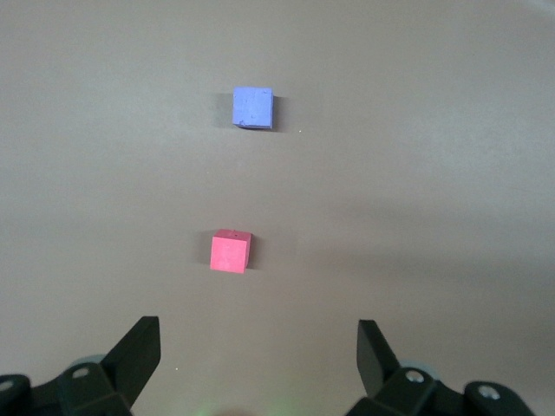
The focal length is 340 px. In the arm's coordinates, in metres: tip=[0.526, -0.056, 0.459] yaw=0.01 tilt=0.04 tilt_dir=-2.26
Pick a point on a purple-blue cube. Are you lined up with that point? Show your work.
Purple-blue cube: at (253, 103)
Going straight down, the gripper lands at: (281, 215)
Gap right in the picture: about -0.038 m
Gap up in the picture: about 0.190 m
Picture right, in the arm's axes = (cos(yaw), sin(yaw)) = (cos(0.01), sin(0.01)) = (1.000, 0.010)
Picture up, in the arm's axes = (-sin(yaw), cos(yaw)) = (-0.010, 1.000)
Move = gap right * picture right + gap up * picture up = -0.038 * (1.000, 0.010) + 0.190 * (-0.010, 1.000) = (-0.040, 0.190) m
Target = tip + move = (0.526, -0.056) + (-0.040, 0.190) = (0.486, 0.134) m
Length of the move = sqrt((-0.040)^2 + 0.190^2) = 0.194 m
Lined up (within 0.02 m)? 0.194 >= 0.02, so no
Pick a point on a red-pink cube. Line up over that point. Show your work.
Red-pink cube: at (230, 243)
Going straight down, the gripper lands at: (281, 215)
Gap right in the picture: about -0.086 m
Gap up in the picture: about -0.038 m
Picture right, in the arm's axes = (cos(yaw), sin(yaw)) = (cos(0.01), sin(0.01)) = (1.000, 0.010)
Picture up, in the arm's axes = (-sin(yaw), cos(yaw)) = (-0.010, 1.000)
Move = gap right * picture right + gap up * picture up = -0.086 * (1.000, 0.010) + (-0.038) * (-0.010, 1.000) = (-0.086, -0.039) m
Target = tip + move = (0.526, -0.056) + (-0.086, -0.039) = (0.440, -0.095) m
Length of the move = sqrt((-0.086)^2 + (-0.039)^2) = 0.094 m
Lined up before the move (within 0.02 m)? 0.094 >= 0.02, so no
